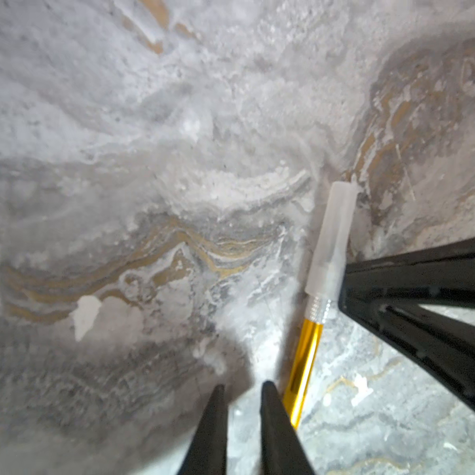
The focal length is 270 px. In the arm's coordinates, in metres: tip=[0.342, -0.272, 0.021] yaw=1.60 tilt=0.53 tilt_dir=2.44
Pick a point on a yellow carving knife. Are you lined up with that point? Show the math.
Yellow carving knife: pixel (303, 370)
Spot straight below the gripper: (240, 386)
Offset right in the image: about 0.024 m
Offset up in the image: about 0.003 m
Image right, in the arm's axes = (cos(yaw), sin(yaw)) = (cos(1.60), sin(1.60)) = (-0.029, 1.000)
Image up, in the arm's axes = (-sin(yaw), cos(yaw)) = (-1.000, -0.029)
Move = offset right * image right + offset up * image up = 0.024 * (-0.029, 1.000) + 0.003 * (-1.000, -0.029) = (-0.004, 0.024) m
Target = tip + move = (0.342, -0.272) + (-0.004, 0.024) = (0.338, -0.248) m
Distance to move = sqrt((-0.004)^2 + 0.024^2) = 0.024 m
Lined up (within 0.02 m)? 0.024 >= 0.02, so no
